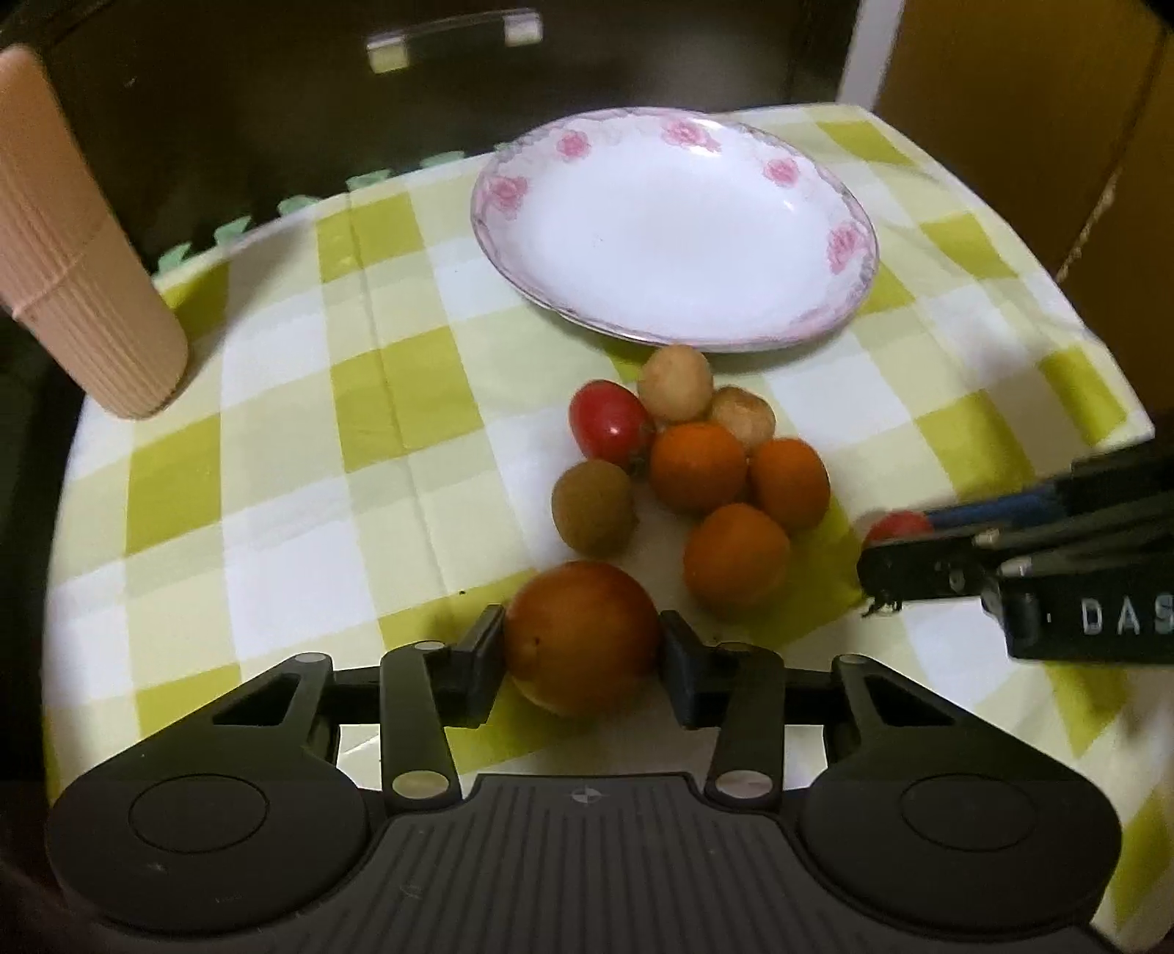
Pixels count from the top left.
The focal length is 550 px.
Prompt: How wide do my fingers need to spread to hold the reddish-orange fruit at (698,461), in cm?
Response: That'd be about 3.1cm.

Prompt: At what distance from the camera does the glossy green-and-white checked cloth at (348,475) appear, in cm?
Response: 19.3cm from the camera.

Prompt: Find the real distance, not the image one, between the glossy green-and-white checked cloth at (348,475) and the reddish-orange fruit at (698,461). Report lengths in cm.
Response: Around 12.7cm.

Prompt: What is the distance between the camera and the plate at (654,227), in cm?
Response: The camera is 24.5cm from the plate at (654,227).

